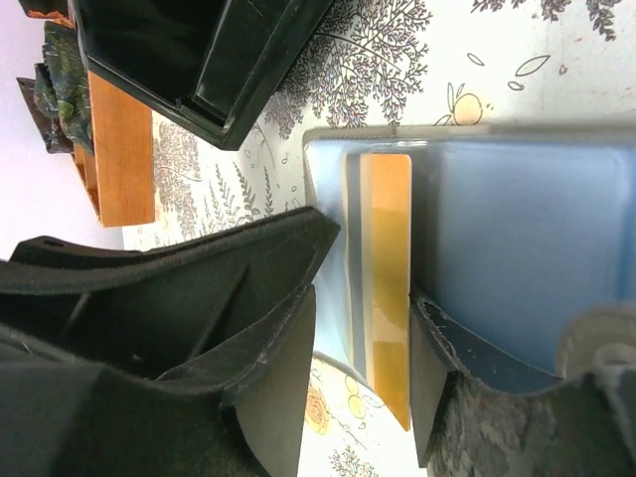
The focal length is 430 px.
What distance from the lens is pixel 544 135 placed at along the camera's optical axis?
0.338 ft

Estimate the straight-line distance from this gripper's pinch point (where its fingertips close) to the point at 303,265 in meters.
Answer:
0.02

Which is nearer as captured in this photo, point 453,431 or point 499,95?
point 453,431

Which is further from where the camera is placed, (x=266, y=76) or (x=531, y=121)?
(x=266, y=76)

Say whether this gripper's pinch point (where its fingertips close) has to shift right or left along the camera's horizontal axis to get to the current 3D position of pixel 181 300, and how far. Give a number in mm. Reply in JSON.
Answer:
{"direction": "left", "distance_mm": 61}

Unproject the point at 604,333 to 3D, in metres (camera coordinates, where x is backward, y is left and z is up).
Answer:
(-0.095, -0.068, -0.023)

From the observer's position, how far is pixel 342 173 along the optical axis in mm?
163

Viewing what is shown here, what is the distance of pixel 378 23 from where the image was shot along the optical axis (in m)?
0.15

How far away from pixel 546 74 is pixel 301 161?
0.12 m

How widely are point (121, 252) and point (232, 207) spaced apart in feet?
0.35

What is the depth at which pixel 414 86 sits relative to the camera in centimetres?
13.8

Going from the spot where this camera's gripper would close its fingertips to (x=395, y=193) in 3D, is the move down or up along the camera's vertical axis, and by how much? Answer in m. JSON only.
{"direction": "up", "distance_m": 0.034}

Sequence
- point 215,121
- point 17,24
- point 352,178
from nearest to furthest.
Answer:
point 352,178
point 215,121
point 17,24

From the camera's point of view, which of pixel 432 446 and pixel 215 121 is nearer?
pixel 432 446

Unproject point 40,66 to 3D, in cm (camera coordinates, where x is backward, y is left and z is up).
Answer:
(-38.9, 23.5, 14.6)

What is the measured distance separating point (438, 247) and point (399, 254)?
0.01 m

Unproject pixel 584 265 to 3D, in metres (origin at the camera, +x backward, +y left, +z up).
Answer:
(-0.097, -0.064, -0.007)

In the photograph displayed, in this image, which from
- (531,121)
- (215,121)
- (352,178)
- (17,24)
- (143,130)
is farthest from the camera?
(17,24)

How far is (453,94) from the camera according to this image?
0.412 feet

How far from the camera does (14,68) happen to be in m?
0.57

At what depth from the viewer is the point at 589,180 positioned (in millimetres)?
93

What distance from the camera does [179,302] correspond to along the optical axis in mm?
152

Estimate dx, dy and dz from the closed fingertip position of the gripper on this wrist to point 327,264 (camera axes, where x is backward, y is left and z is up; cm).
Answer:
(-3.4, 1.0, 0.9)

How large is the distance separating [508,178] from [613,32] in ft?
0.13

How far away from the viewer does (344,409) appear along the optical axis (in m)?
0.20

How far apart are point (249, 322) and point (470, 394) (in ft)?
0.35

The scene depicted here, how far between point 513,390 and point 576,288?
0.05 metres
